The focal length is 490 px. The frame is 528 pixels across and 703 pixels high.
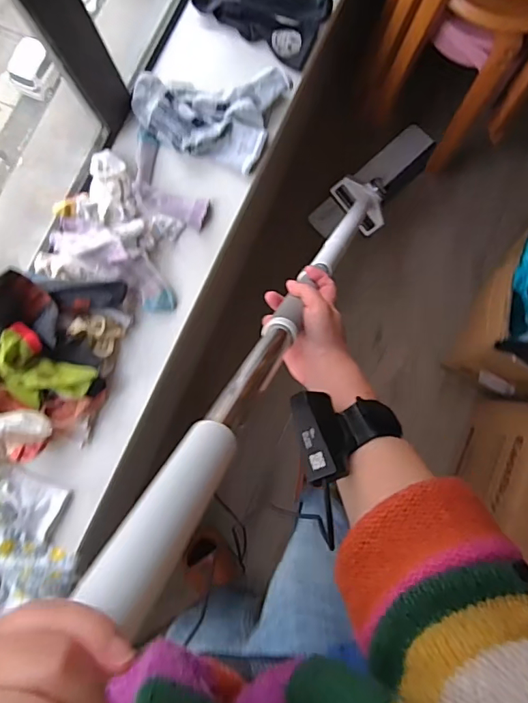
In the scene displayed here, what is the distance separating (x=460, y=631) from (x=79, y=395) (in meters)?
0.56

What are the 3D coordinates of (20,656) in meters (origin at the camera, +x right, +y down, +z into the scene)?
(-0.079, 0.098, 0.167)

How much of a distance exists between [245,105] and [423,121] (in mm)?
902

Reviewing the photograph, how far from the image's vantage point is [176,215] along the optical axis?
2.536ft

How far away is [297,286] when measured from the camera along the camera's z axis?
492 millimetres

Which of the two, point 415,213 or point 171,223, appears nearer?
point 171,223

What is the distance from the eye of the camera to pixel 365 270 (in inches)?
51.38

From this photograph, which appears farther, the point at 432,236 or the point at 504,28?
the point at 432,236

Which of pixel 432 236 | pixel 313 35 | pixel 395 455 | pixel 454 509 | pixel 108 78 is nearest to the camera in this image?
pixel 454 509

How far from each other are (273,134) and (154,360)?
42.1 centimetres

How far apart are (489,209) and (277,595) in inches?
40.34

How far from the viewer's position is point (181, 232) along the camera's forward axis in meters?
0.77

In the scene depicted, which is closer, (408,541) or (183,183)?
(408,541)

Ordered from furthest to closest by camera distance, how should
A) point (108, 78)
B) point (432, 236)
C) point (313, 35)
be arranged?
point (432, 236) → point (313, 35) → point (108, 78)

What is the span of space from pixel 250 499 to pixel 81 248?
29.06 inches

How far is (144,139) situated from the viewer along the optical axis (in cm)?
75.9

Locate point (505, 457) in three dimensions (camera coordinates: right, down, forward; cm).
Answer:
(47.2, 20.4, 98.0)

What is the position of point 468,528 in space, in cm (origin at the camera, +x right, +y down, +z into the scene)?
(12.9, 11.0, 32.1)

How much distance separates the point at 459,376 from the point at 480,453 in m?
0.25

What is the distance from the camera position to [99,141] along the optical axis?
755 mm

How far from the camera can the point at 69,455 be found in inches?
29.36

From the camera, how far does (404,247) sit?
4.131ft

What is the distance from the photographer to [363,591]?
343mm
